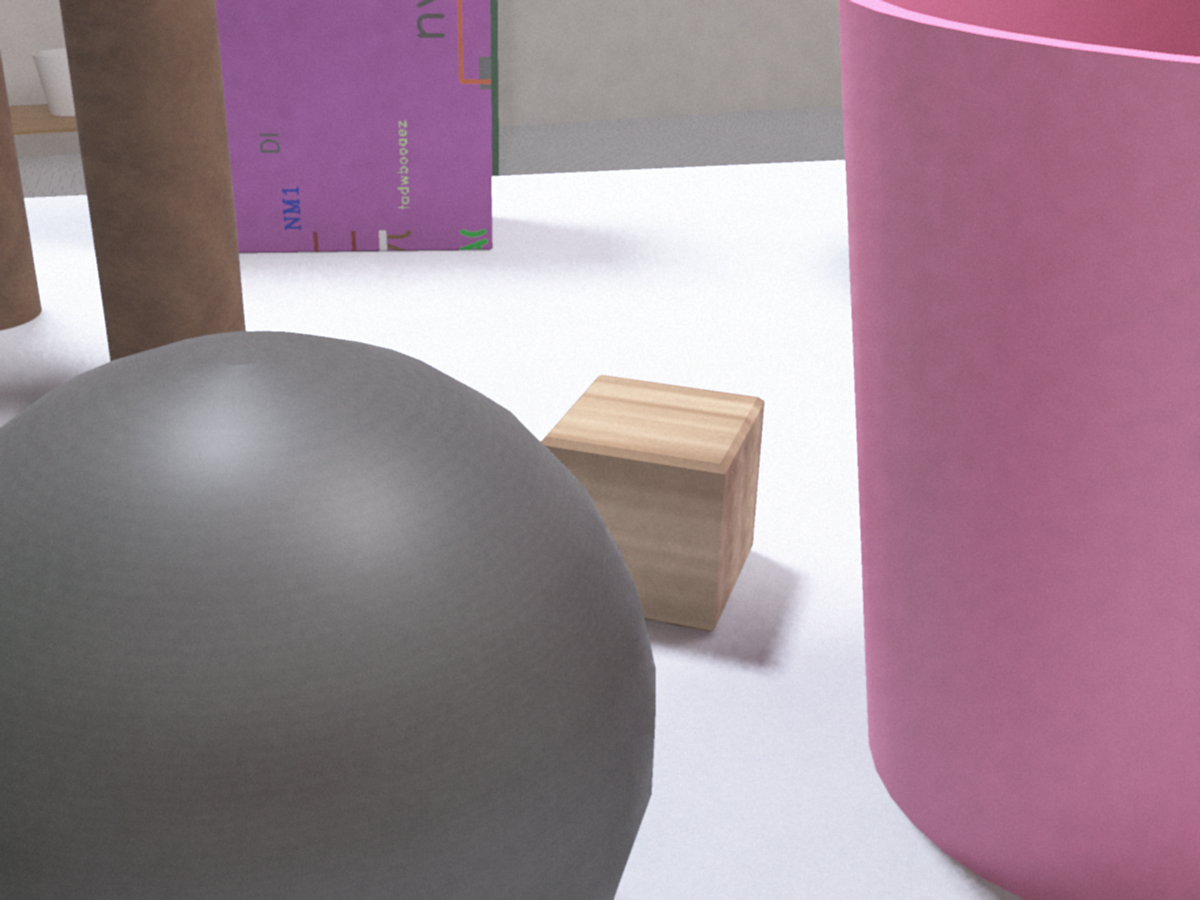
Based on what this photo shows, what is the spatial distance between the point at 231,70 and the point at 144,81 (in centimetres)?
11.0

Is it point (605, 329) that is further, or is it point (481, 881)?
point (605, 329)

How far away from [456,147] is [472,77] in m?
0.018

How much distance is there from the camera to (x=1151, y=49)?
16.8cm

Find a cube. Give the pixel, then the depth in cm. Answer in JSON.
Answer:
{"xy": [669, 486], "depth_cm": 18.4}

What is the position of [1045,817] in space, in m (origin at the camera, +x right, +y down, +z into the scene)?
(0.046, 0.038, 0.139)

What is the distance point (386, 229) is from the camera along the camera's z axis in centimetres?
35.1

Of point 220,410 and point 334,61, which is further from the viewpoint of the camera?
point 334,61

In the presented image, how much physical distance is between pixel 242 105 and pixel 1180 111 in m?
0.275

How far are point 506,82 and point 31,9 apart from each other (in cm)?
110.4

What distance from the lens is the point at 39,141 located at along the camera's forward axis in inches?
119.12

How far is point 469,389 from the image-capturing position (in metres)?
0.115

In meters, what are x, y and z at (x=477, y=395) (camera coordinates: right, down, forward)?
(-0.010, -0.005, 0.114)

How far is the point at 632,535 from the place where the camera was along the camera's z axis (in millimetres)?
189

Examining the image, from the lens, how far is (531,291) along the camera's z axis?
328 millimetres

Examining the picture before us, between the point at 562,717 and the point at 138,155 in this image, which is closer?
the point at 562,717

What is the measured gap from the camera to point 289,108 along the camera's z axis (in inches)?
13.20

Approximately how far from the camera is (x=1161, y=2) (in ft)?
0.544
